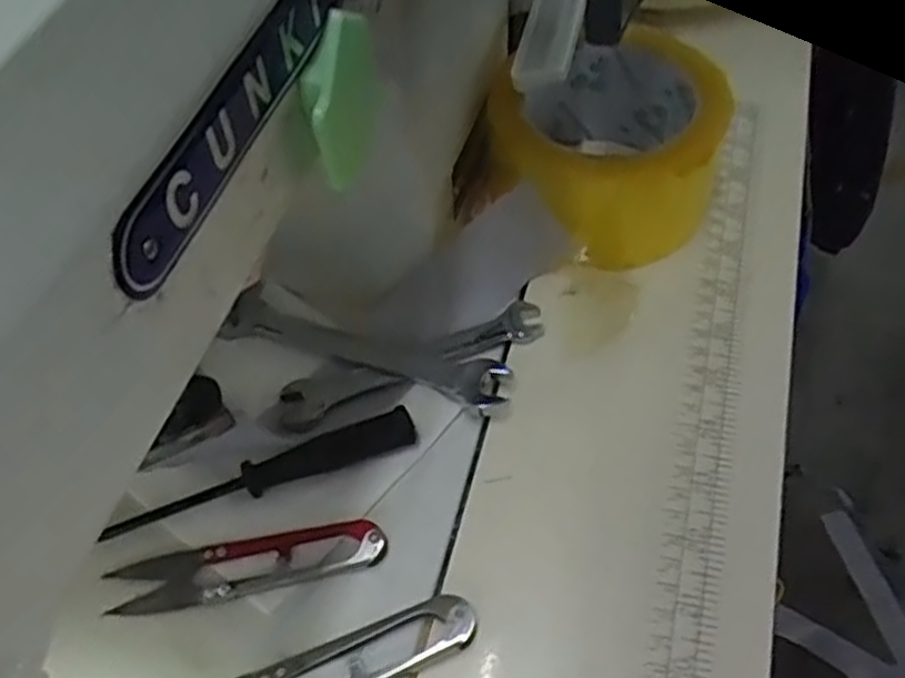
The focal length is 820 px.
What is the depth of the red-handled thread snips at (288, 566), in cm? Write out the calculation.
Opposite edges: (102, 579), (382, 530)
True span ≈ 10.6 cm
Span in the image = √((382 − 102)² + (579 − 530)²) = 284 px
Distance = focal length × true span ÷ span in the image = 820 × 10.6 ÷ 284 = 30.6 cm
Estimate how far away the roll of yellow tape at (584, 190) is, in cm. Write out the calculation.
Opposite edges: (486, 116), (734, 116)
True span ≈ 12.0 cm
Span in the image = 734 − 486 = 248 px
Distance = focal length × true span ÷ span in the image = 820 × 12.0 ÷ 248 = 39.7 cm
